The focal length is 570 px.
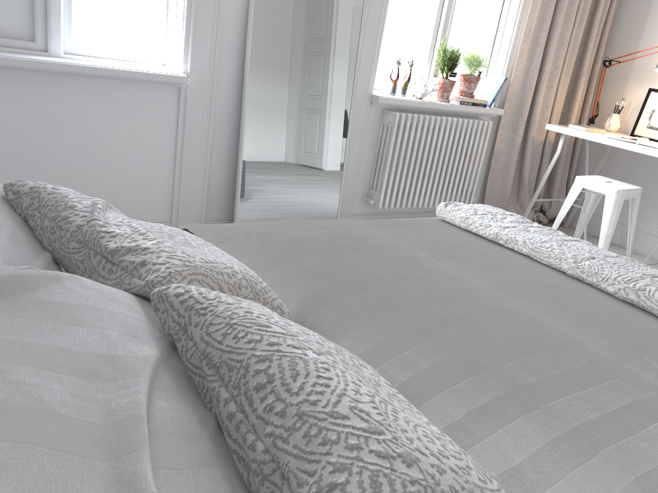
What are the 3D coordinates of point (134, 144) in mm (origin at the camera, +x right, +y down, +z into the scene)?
(-937, -482, 2748)

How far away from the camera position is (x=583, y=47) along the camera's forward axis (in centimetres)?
405

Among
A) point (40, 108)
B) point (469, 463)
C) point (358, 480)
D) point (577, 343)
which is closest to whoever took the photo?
point (358, 480)

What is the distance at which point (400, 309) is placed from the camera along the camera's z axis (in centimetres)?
110

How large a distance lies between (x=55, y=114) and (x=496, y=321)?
2208 millimetres

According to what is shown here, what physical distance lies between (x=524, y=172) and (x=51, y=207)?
362 centimetres

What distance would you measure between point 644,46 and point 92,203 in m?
4.11

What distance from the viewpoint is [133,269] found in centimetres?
86

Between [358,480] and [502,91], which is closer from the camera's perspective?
[358,480]

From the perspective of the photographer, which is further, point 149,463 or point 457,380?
point 457,380

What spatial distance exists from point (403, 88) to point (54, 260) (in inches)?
109

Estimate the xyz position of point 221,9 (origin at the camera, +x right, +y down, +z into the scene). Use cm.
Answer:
(-51, -112, 271)

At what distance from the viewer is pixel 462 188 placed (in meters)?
3.91

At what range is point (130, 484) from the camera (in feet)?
1.63

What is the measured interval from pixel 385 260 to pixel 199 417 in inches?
30.5

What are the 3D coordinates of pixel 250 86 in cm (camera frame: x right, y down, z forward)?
(-39, -80, 287)

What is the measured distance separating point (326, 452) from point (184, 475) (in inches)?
5.9

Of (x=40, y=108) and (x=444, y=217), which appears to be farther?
(x=40, y=108)

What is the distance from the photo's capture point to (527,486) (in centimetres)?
73

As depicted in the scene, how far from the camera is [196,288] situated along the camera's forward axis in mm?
747

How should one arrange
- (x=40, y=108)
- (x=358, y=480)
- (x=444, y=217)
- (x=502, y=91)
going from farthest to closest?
(x=502, y=91) > (x=40, y=108) > (x=444, y=217) > (x=358, y=480)

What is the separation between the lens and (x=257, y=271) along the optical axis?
1276mm

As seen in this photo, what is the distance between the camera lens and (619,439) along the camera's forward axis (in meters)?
0.83
